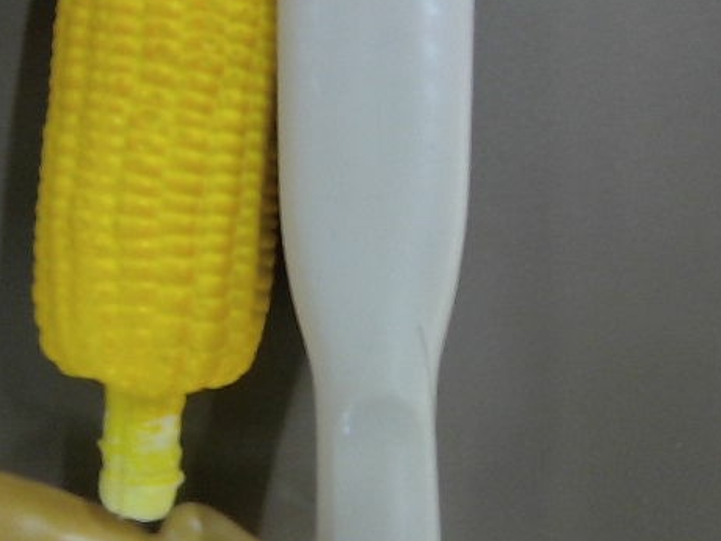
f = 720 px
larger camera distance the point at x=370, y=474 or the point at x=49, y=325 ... point at x=49, y=325
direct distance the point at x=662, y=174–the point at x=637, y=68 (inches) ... 1.2
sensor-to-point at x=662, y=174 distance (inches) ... 8.6
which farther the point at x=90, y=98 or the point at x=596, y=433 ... point at x=596, y=433
